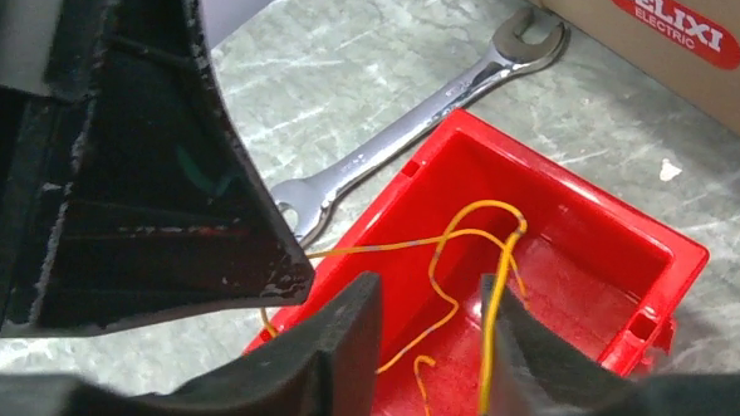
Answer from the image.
Is the wrench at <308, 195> at a distance of less than 10 centimeters from the tips of the gripper fingers?
Answer:
nope
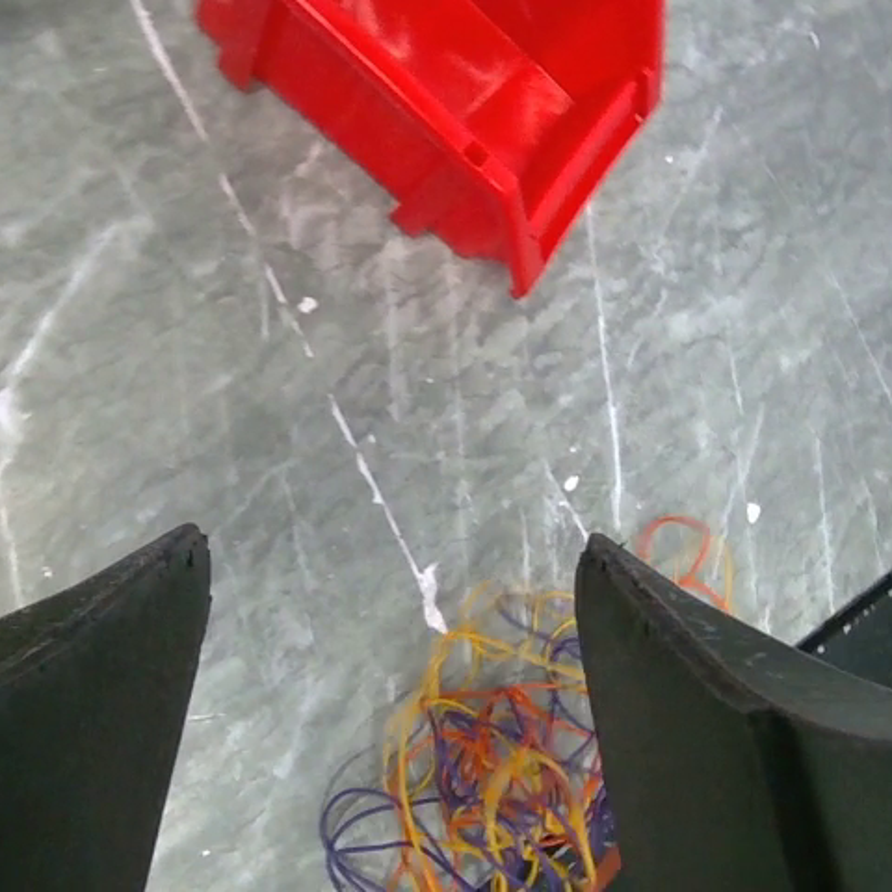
Is the red bin at <484, 97> at a distance of less than 50 centimeters from the tips of the gripper fingers?
Answer:
yep
